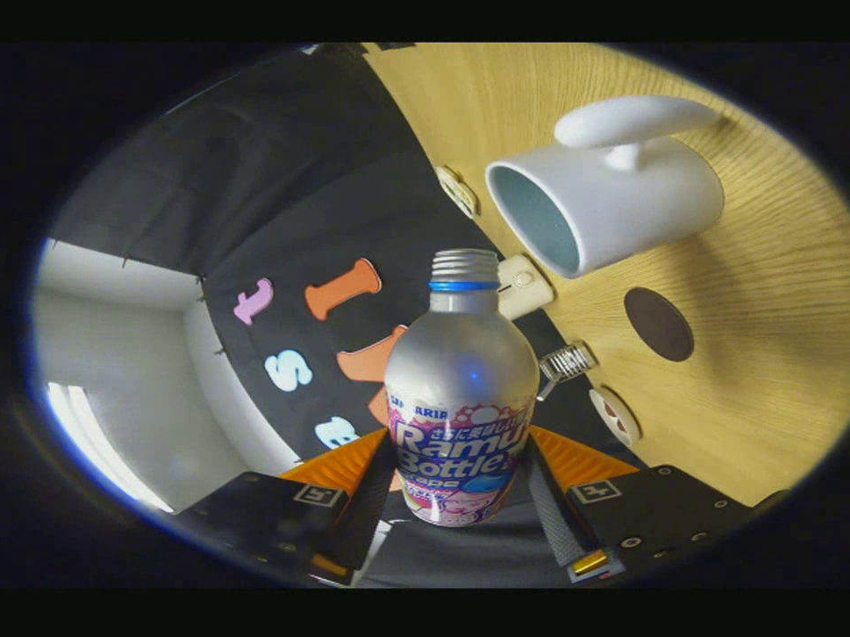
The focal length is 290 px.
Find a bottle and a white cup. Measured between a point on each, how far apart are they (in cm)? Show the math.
Bottle: pixel (462, 370), depth ≈ 10.1 cm
White cup: pixel (608, 194), depth ≈ 9.9 cm
Difference across the image ≈ 10.5 cm
Depth difference = 10.1 - 9.9 = 0.2 cm
Total distance = √(difference across the image² + depth difference²) = √(10.5² + 0.2²) = 10.5 cm
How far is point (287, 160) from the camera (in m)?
0.66
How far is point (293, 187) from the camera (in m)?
0.79
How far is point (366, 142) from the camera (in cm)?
73.8
